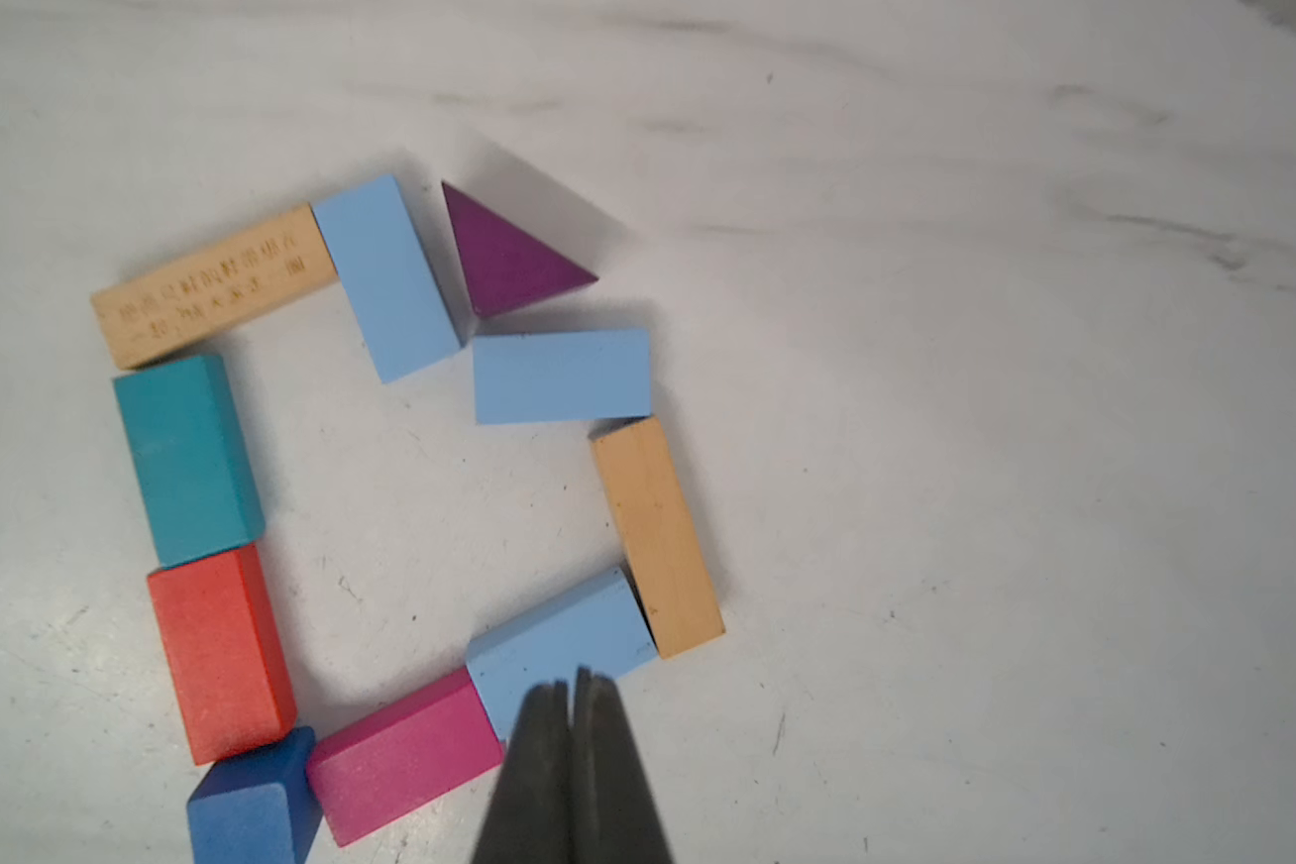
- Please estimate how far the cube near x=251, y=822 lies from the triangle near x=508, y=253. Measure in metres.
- approx. 0.173 m
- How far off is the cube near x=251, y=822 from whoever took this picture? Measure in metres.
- approx. 0.194 m
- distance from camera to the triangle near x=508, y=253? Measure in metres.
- approx. 0.206 m
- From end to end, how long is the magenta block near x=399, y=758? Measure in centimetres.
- approx. 5.7 cm
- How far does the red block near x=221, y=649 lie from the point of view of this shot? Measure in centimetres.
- approx. 21.0 cm
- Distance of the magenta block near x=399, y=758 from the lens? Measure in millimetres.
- approx. 215 mm
